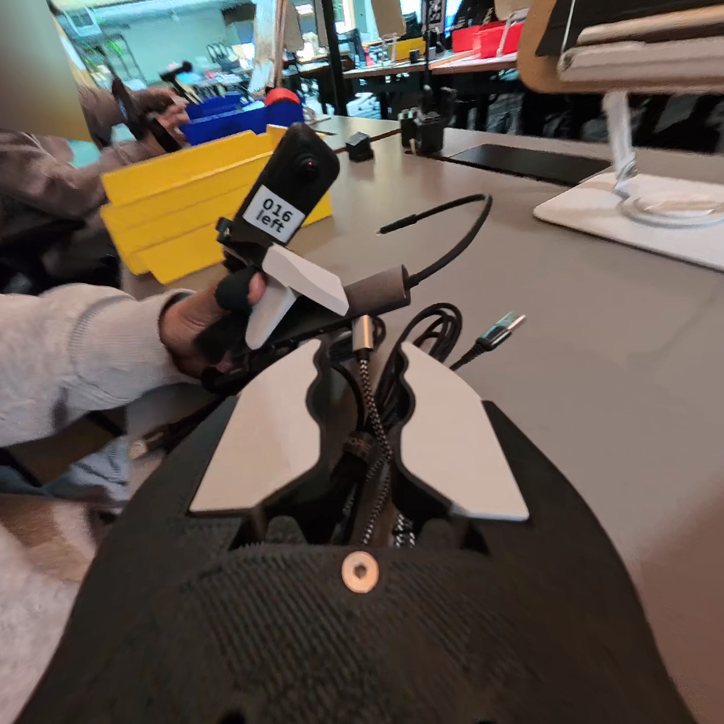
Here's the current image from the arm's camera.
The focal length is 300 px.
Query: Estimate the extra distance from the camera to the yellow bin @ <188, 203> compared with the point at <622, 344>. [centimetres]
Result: 13.8
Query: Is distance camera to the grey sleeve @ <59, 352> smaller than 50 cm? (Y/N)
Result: Y.
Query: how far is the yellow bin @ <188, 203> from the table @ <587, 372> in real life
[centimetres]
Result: 43.7
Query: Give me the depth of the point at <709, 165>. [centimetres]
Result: 38.7
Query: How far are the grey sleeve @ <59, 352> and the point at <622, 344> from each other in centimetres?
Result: 40.7
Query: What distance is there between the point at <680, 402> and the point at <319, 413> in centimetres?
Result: 22.9
